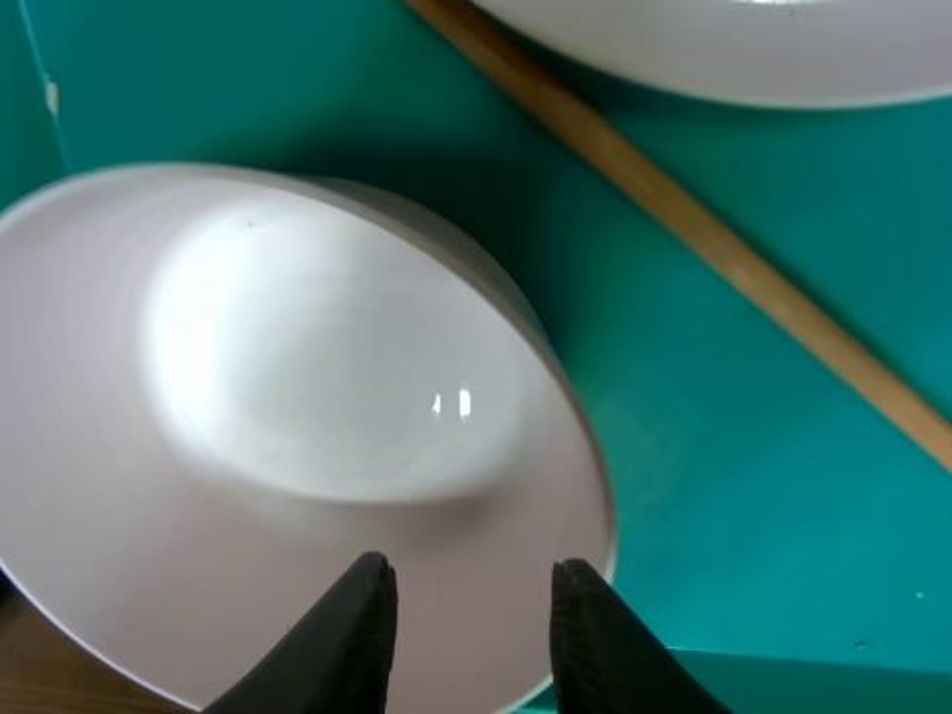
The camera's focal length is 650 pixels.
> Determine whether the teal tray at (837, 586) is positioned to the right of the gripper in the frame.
yes
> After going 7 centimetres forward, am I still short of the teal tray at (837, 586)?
no
